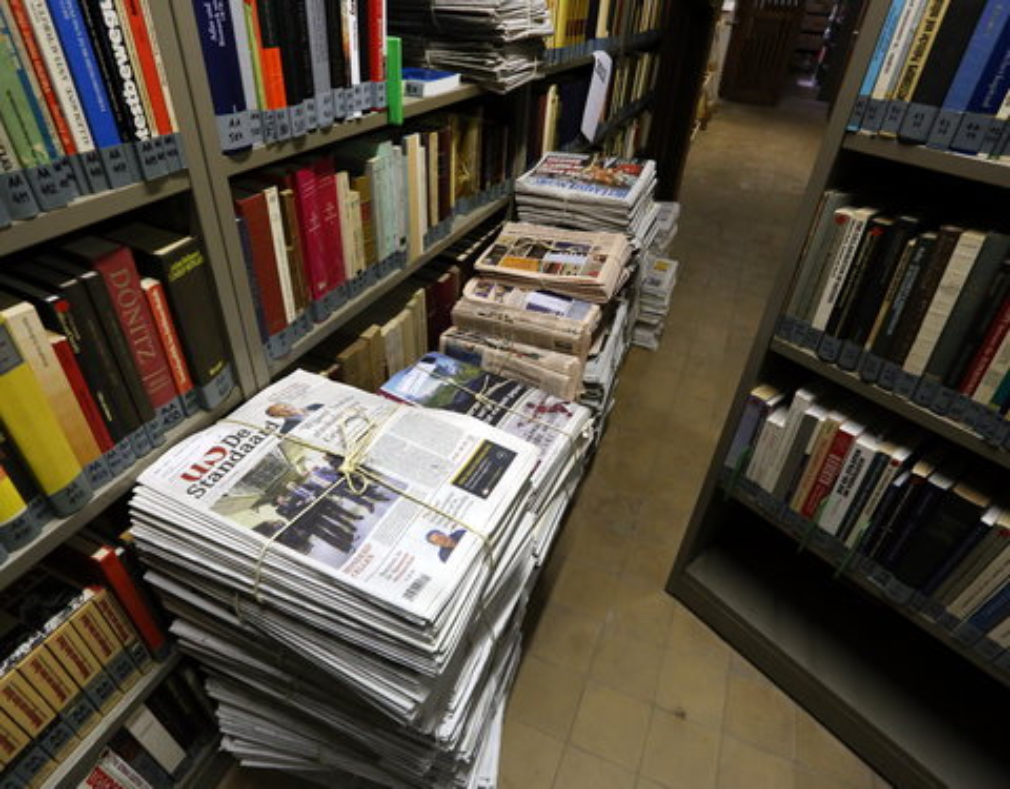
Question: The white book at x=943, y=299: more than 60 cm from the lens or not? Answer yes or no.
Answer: Yes

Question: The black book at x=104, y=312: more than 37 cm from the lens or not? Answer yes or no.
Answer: Yes

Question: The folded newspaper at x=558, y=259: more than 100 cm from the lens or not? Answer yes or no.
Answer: Yes

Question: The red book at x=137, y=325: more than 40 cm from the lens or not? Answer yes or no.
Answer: Yes

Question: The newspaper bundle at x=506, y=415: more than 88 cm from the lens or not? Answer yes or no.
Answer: Yes

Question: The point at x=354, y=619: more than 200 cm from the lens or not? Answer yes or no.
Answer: No

